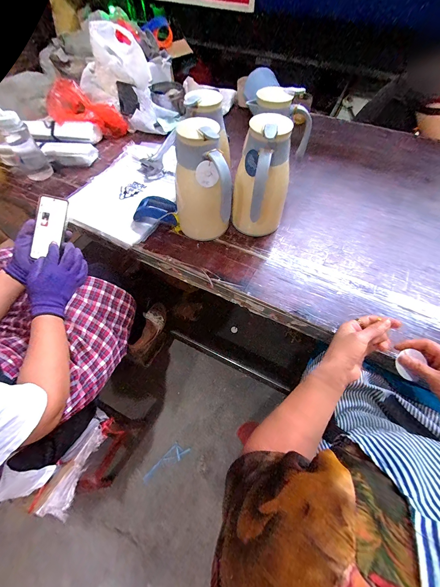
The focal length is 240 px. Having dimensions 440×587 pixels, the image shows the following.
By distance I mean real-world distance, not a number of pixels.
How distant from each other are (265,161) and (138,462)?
1172mm

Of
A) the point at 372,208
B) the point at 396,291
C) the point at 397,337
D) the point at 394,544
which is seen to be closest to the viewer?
the point at 394,544

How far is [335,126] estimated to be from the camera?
0.960 meters

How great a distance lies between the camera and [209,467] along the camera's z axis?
3.171 feet

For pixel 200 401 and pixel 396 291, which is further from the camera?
pixel 200 401

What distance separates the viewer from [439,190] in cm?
74.7

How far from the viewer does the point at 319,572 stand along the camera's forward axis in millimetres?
127

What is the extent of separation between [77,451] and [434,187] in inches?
50.34

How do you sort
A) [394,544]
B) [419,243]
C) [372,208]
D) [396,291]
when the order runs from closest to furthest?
1. [394,544]
2. [396,291]
3. [419,243]
4. [372,208]

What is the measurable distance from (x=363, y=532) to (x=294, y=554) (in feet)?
0.140

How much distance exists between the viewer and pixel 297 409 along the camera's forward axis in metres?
0.366

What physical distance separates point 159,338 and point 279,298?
0.808 m

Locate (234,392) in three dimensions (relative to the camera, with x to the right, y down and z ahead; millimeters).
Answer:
(69, 468, 1123)

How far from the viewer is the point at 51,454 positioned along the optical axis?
1.684 ft

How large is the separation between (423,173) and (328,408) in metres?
0.896

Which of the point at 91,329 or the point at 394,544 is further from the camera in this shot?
the point at 91,329

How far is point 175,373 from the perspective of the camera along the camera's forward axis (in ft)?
3.731

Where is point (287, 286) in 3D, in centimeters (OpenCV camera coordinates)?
(16.3, -1.7, 56.9)

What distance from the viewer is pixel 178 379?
1.126m

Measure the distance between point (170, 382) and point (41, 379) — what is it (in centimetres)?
72.0

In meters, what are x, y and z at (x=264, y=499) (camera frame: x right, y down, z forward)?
(0.036, 0.166, 0.191)

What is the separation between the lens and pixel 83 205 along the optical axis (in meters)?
0.714

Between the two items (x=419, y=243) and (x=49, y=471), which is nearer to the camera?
(x=49, y=471)
